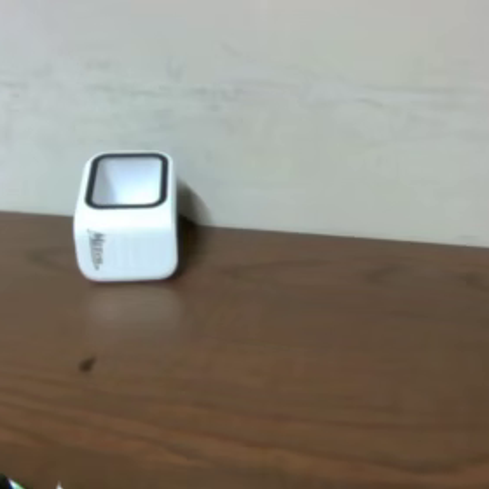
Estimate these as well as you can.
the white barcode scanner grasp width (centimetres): 9
